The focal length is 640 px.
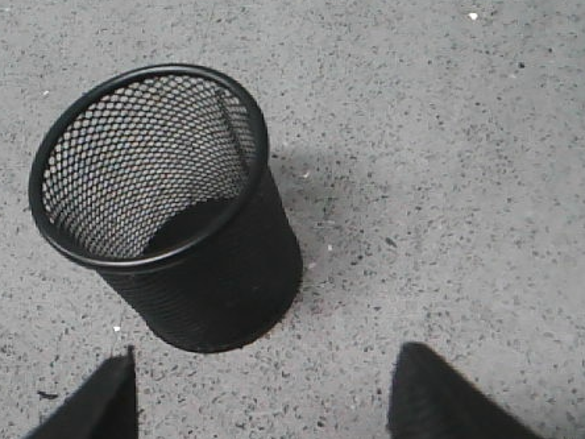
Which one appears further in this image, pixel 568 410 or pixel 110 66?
pixel 110 66

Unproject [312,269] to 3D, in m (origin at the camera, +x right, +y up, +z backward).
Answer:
(0.009, -0.023, -0.299)

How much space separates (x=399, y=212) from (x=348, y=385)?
0.086m

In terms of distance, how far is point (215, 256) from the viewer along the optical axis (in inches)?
8.67

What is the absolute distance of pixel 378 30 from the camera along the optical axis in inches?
14.51

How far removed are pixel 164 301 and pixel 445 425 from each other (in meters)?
0.164

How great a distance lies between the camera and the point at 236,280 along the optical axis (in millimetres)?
242

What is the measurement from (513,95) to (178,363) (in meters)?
0.209

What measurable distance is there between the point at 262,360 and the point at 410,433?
18.3 centimetres

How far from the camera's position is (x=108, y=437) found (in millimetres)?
91

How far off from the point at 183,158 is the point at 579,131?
18.5 cm

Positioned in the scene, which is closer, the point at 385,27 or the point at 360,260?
the point at 360,260

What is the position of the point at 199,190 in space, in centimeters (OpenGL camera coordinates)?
(-4.6, 1.4, -31.5)

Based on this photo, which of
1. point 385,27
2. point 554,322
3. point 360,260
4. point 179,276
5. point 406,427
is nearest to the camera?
point 406,427

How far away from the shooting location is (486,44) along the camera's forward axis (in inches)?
13.74

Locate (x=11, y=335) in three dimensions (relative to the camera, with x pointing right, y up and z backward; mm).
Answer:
(-136, -56, -309)

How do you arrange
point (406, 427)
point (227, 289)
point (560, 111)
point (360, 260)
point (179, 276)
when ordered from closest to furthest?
1. point (406, 427)
2. point (179, 276)
3. point (227, 289)
4. point (360, 260)
5. point (560, 111)

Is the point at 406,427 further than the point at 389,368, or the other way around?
the point at 389,368

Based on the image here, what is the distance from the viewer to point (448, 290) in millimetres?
282

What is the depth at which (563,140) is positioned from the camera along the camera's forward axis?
31.0 cm

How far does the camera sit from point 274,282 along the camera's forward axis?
27.0 cm

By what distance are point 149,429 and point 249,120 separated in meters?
0.140

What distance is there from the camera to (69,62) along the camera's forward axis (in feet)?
1.317
